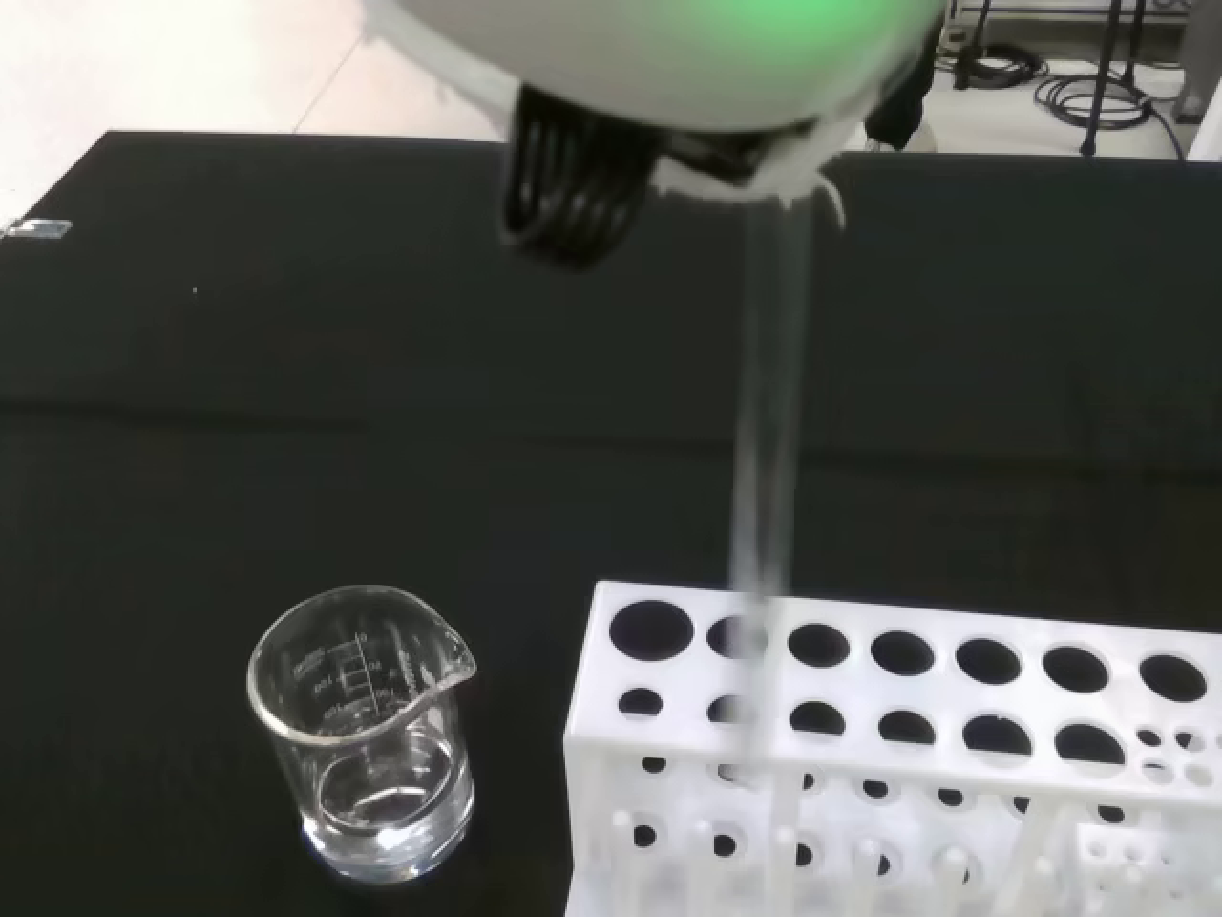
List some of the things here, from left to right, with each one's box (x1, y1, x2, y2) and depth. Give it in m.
clear glass beaker: [246, 586, 475, 885], 0.451 m
white test tube rack: [565, 583, 1222, 917], 0.373 m
black cable: [1035, 71, 1186, 160], 2.480 m

